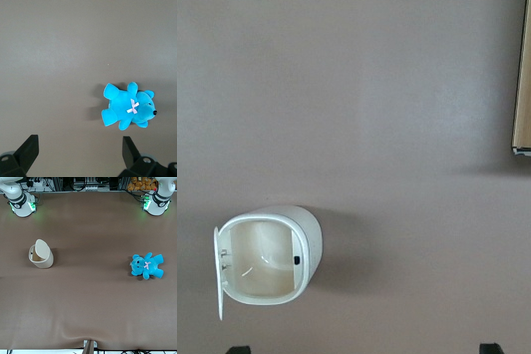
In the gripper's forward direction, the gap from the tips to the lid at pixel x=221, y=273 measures 37.1 centimetres.
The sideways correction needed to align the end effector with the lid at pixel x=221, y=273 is 23.3 centimetres to the left.
